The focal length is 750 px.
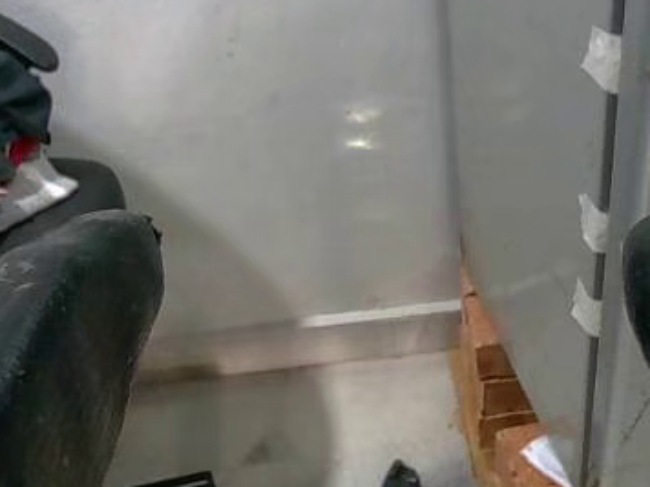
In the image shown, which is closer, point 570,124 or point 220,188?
point 570,124

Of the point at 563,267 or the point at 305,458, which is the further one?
the point at 305,458

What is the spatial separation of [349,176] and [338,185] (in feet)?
0.06

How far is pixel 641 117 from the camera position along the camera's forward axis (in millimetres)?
416

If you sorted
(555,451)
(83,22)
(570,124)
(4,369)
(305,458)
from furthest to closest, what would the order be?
(305,458)
(83,22)
(555,451)
(570,124)
(4,369)

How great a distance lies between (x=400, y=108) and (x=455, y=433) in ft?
1.48

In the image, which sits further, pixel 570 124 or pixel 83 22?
pixel 83 22

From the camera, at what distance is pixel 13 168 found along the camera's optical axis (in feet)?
2.38

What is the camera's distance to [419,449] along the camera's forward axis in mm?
1030

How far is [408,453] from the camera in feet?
3.38

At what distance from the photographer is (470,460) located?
0.99 meters

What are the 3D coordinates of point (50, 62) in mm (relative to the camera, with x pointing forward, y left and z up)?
(776, 285, 188)

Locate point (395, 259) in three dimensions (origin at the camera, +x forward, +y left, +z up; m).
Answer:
(1.051, -0.099, -0.023)

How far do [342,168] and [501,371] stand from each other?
321 millimetres

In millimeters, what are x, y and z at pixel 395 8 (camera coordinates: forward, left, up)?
(857, -82, 275)

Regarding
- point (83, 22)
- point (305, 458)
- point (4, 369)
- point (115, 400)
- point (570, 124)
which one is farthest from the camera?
point (305, 458)

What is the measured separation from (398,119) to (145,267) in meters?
0.86

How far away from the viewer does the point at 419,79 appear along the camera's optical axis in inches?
35.49

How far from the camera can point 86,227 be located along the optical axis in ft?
0.29

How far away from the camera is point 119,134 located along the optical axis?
0.95 metres

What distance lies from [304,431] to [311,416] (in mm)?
27

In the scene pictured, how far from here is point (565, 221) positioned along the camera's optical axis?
55.2 centimetres
